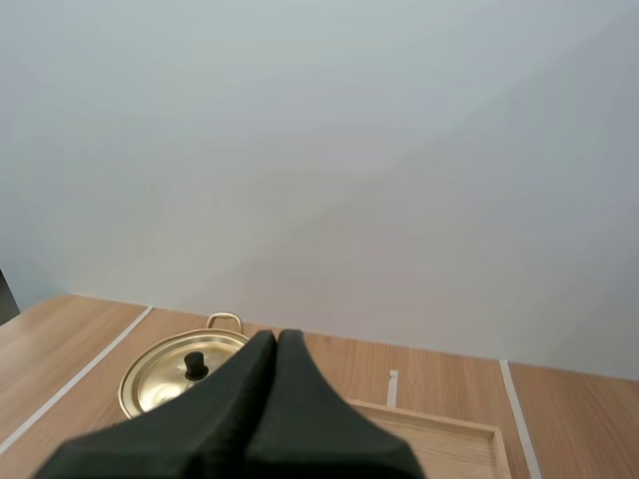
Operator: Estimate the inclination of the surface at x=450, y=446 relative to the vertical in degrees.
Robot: 88
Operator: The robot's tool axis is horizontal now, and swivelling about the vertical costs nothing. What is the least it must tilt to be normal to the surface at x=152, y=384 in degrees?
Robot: 82
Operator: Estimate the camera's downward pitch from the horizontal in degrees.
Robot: 25
